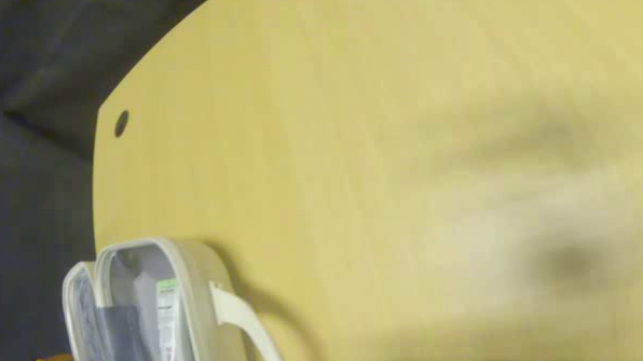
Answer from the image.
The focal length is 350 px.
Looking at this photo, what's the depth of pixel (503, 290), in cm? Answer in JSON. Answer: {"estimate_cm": 17.4}
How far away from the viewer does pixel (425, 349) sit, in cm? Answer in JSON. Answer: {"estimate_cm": 19.1}
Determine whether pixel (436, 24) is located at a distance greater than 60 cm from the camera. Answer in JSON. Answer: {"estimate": false}
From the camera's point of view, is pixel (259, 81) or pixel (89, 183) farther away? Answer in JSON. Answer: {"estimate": "pixel (89, 183)"}
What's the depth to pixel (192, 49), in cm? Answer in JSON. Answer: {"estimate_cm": 43.8}
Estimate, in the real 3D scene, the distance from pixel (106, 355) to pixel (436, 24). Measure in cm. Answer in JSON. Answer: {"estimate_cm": 51.7}
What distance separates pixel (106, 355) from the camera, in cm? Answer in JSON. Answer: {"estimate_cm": 31.2}
